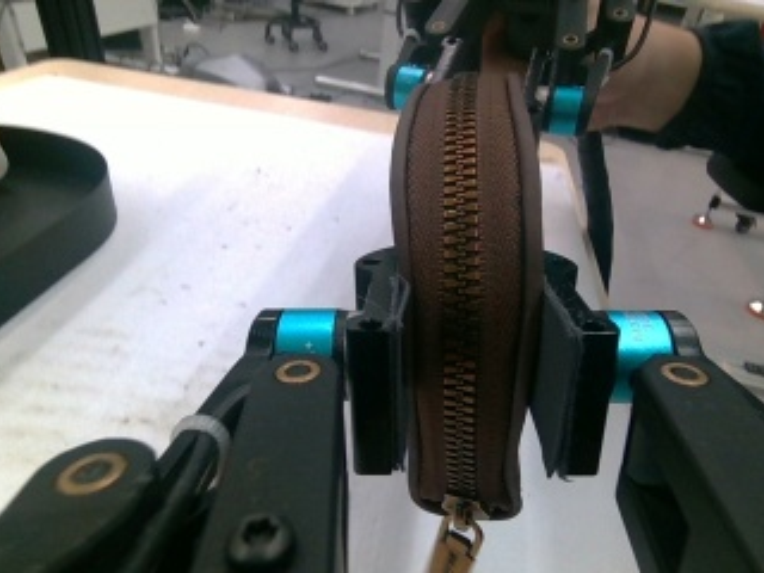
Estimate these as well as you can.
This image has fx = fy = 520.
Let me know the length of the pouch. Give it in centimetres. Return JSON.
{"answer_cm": 8.3}

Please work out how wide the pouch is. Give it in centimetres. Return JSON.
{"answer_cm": 2.3}

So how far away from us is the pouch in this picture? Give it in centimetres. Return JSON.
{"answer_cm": 8.8}

